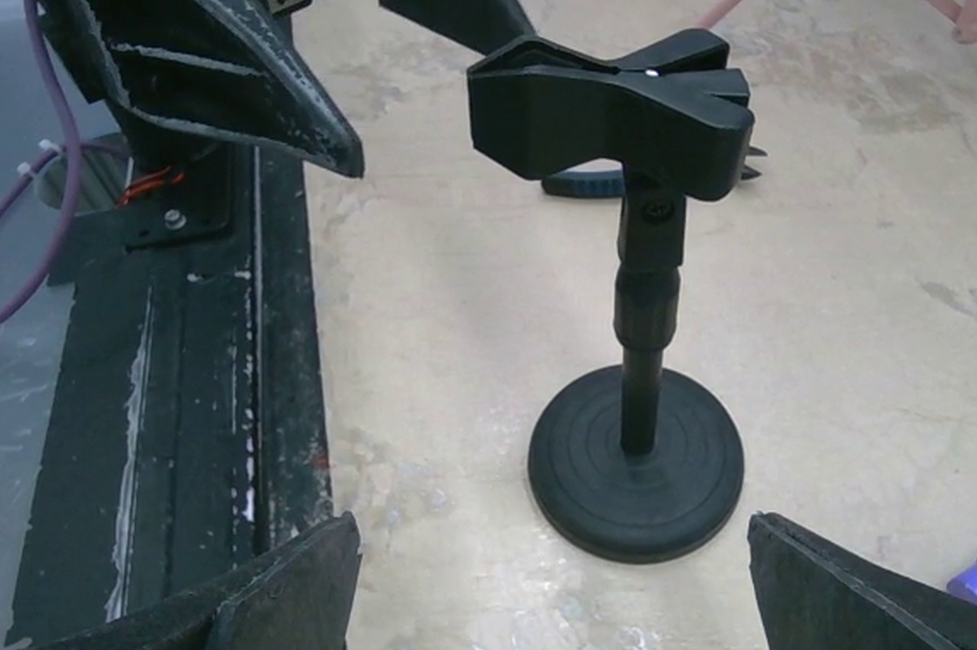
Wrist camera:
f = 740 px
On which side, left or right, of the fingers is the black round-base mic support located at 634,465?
right
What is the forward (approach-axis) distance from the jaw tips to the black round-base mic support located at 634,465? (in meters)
around 0.150 m
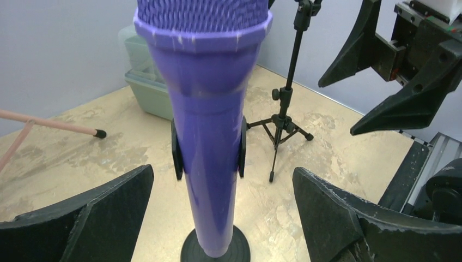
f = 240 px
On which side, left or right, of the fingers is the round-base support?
right
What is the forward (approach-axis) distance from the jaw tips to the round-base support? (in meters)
around 0.026 m
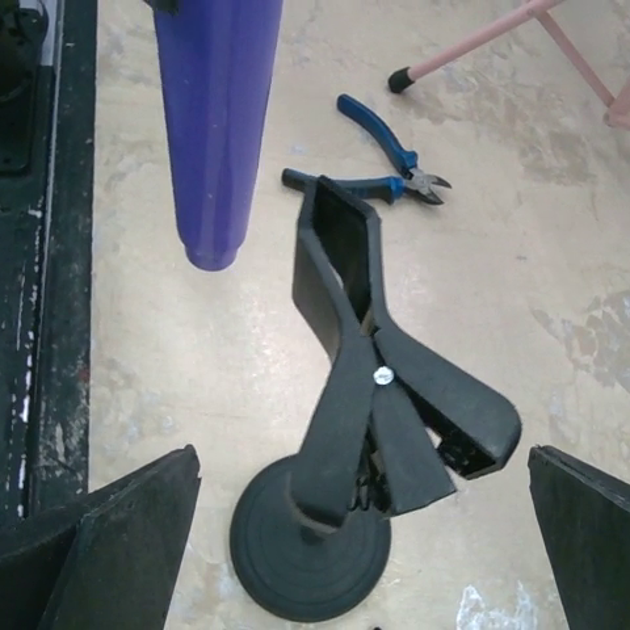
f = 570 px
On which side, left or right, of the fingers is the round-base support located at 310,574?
left
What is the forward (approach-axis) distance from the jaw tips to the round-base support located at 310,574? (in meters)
around 0.081 m
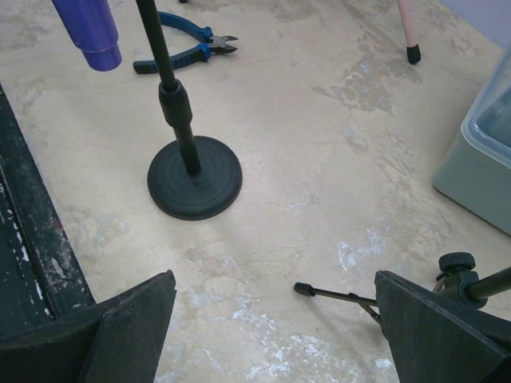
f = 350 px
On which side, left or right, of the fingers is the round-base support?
left
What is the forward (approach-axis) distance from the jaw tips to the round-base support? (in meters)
around 0.205 m
